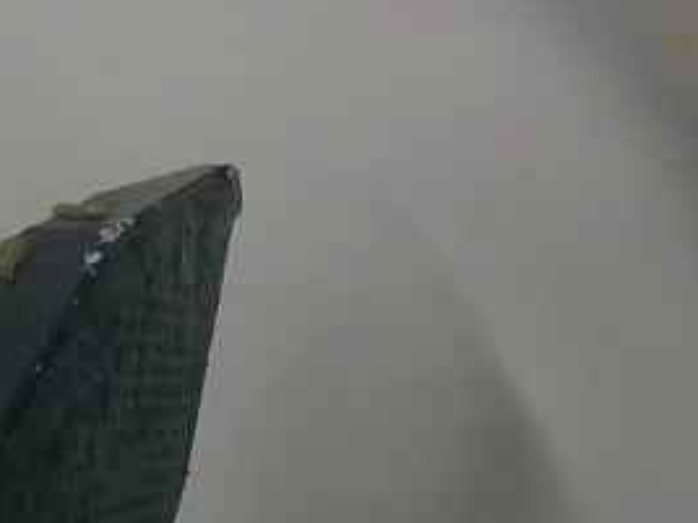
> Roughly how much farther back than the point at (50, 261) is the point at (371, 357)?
5.9 centimetres
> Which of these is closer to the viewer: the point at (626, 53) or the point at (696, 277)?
the point at (696, 277)
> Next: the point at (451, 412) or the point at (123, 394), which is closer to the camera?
the point at (123, 394)
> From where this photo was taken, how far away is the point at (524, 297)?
14.2 centimetres
